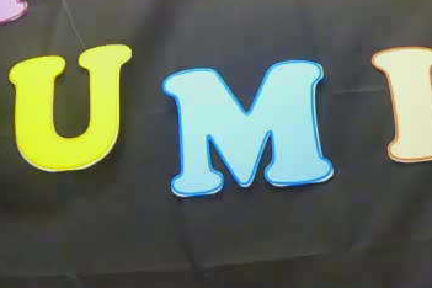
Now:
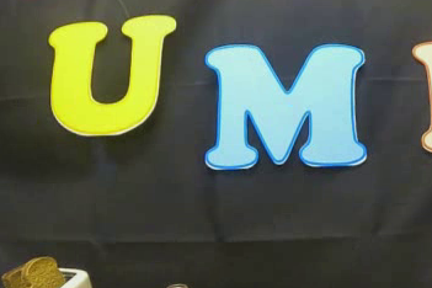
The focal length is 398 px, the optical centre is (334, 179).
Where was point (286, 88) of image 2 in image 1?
[245, 108]
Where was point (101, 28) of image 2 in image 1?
[58, 62]
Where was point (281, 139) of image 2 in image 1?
[245, 161]
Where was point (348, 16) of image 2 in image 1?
[304, 30]
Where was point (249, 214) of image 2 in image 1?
[220, 239]
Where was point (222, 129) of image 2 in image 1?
[185, 156]
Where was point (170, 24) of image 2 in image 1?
[126, 52]
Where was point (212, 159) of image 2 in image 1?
[178, 186]
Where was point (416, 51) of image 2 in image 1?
[376, 60]
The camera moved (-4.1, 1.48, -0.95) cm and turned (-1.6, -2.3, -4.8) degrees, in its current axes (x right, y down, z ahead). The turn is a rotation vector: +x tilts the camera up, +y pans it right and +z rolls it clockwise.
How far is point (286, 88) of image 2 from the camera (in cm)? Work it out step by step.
Same point in image 1: (245, 108)
Lens distortion: too large to triangulate
Depth ~ 91.0 cm
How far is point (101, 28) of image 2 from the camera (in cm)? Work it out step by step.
Same point in image 1: (58, 62)
Lens distortion: too large to triangulate
Depth ~ 81.1 cm
